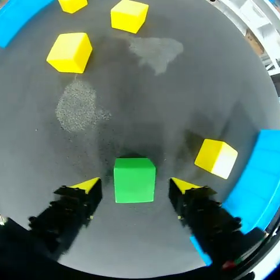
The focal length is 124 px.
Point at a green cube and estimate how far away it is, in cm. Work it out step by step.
Location: (134, 180)
Endpoints: (113, 180), (155, 180)
Size in the image = 155 − 113 = 42 px
True size ≈ 2.8 cm
Depth = focal length × true size ÷ size in the image = 124 × 2.8 ÷ 42 = 8.3 cm
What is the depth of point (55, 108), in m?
0.098
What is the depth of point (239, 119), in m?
0.120
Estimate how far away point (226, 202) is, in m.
0.125
